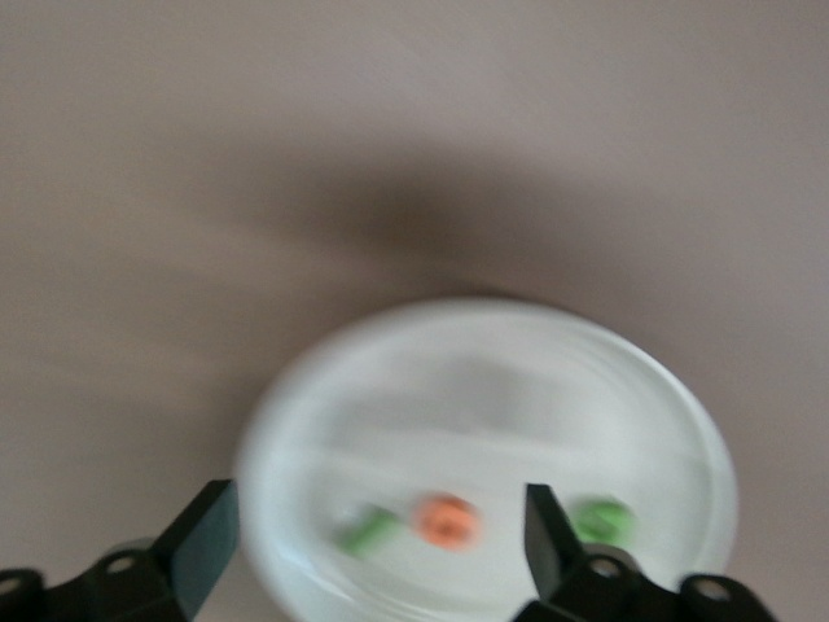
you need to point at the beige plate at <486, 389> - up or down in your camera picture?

Move up in the image.

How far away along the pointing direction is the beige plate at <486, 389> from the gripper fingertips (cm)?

4.9 cm or so.

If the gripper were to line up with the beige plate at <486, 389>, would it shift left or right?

Pretty sure it's right.

